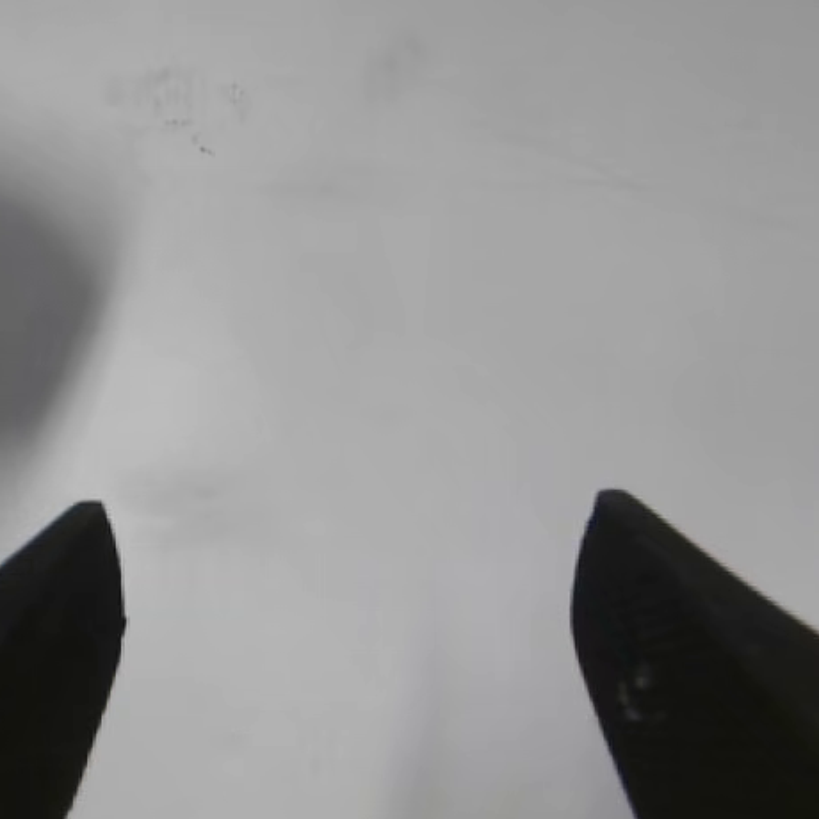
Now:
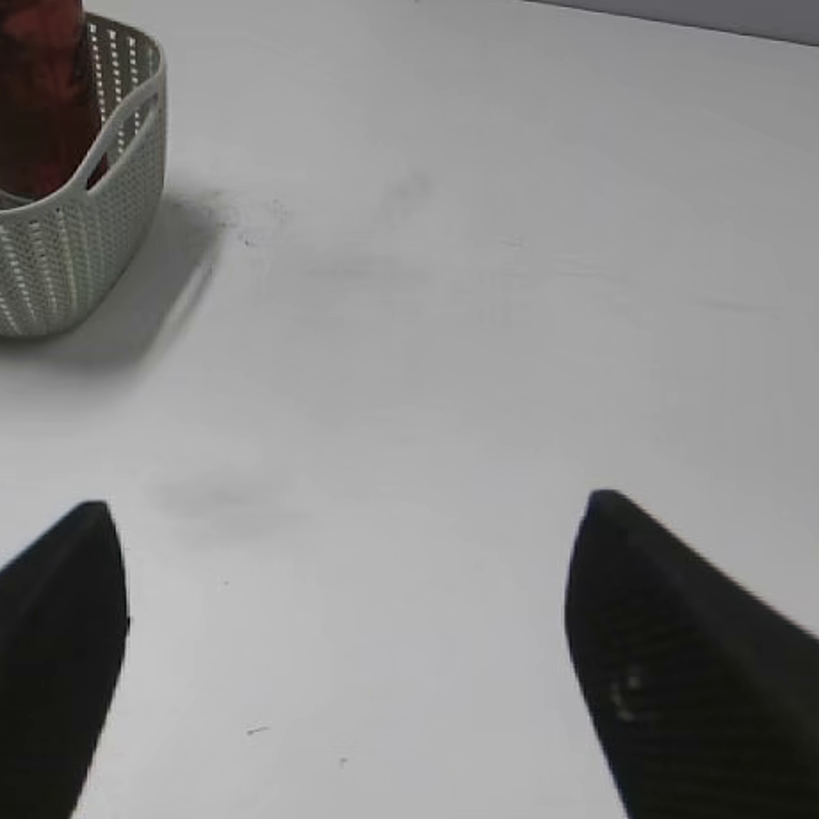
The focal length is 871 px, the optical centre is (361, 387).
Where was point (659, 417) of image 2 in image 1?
[652, 381]
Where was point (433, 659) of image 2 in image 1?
[398, 664]
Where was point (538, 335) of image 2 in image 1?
[530, 275]
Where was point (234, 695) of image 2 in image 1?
[209, 704]
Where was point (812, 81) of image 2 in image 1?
out of view
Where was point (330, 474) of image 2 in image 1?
[299, 460]
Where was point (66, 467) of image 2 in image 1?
[26, 458]
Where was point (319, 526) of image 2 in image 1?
[288, 522]
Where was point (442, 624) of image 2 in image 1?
[408, 627]
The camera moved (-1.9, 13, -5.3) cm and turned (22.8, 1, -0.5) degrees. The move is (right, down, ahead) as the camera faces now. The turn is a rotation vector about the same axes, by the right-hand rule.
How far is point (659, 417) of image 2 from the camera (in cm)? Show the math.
Same point in image 1: (652, 381)
Lens distortion: small
Corrected for the turn = (652, 381) rotated by (-22.8, -1, 0.5) degrees = (657, 748)
Shift in y = 748 − 417 = 331 px
Pixels from centre = 748 − 387 = 361 px
Depth = (focal length × move down − pixels from centre × move ahead) / shift = (871 × 13 − 361 × (-5.3)) / 331 = (11323 − (-1913.3)) / 331 = 13236.3 / 331 = 40.0 cm
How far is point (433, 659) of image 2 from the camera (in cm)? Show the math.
Same point in image 1: (398, 664)
Lens distortion: small
Corrected for the turn = (398, 664) rotated by (-22.8, -1, 0.5) degrees = (385, 1129)
Shift in y = 1129 − 659 = 470 px
Pixels from centre = 1129 − 387 = 742 px
Depth = (focal length × move down − pixels from centre × move ahead) / shift = (871 × 13 − 742 × (-5.3)) / 470 = (11323 − (-3932.6)) / 470 = 15255.6 / 470 = 32.5 cm
